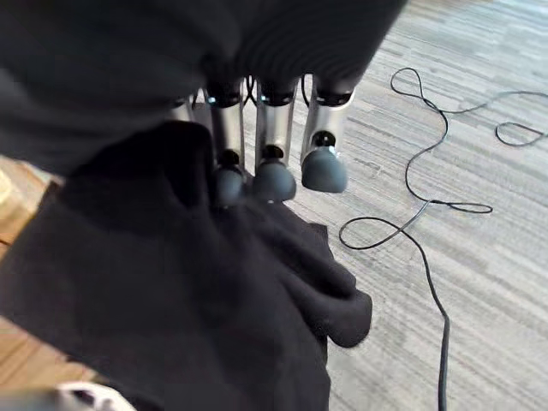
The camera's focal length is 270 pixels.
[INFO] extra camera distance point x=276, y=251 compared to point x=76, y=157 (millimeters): 67
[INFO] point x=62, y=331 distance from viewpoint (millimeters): 95
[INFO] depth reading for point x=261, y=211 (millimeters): 150
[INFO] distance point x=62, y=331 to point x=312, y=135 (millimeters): 118
